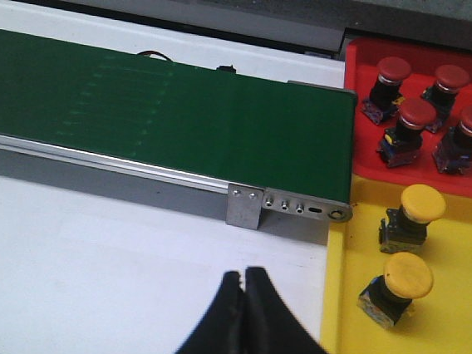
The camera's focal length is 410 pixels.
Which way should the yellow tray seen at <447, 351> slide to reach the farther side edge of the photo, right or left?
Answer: left
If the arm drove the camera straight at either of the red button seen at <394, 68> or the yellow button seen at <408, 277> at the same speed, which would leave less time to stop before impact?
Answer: the yellow button
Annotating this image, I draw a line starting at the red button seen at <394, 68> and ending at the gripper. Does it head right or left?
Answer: left
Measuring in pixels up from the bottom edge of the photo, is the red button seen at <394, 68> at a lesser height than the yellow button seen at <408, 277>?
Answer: no
